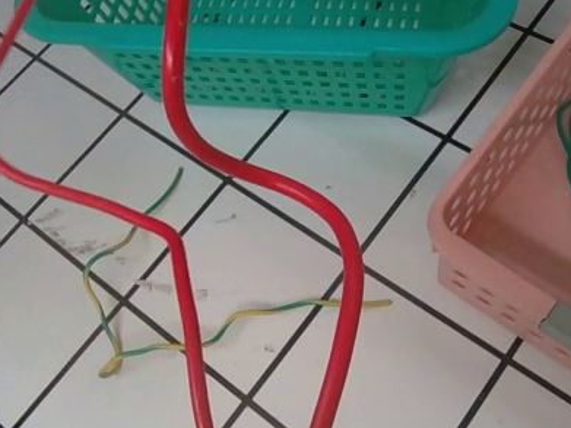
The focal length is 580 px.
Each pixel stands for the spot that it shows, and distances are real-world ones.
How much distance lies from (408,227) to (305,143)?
0.088 meters

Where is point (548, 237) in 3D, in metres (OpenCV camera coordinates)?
(0.147, 0.013, 0.320)

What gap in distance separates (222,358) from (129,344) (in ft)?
0.191

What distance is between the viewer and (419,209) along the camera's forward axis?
1.131ft

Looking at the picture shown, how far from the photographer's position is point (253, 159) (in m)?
0.380

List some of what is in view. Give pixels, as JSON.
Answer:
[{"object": "teal perforated plastic basket", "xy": [310, 65]}, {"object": "yellow-green wire", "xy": [266, 313]}]

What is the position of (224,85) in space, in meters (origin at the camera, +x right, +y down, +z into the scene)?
(-0.037, -0.078, 0.360)

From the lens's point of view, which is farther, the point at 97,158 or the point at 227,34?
the point at 97,158

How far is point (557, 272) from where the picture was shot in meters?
0.310

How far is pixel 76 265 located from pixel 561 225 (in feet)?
0.960

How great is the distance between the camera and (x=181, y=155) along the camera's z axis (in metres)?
0.391

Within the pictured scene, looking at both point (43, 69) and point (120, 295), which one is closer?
point (120, 295)

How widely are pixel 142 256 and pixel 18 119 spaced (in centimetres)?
15.9

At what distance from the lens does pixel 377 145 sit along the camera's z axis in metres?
0.370

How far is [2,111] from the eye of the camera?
435 millimetres

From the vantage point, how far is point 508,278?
0.767ft

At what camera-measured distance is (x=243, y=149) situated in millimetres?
384

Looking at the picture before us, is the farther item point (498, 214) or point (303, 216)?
point (303, 216)
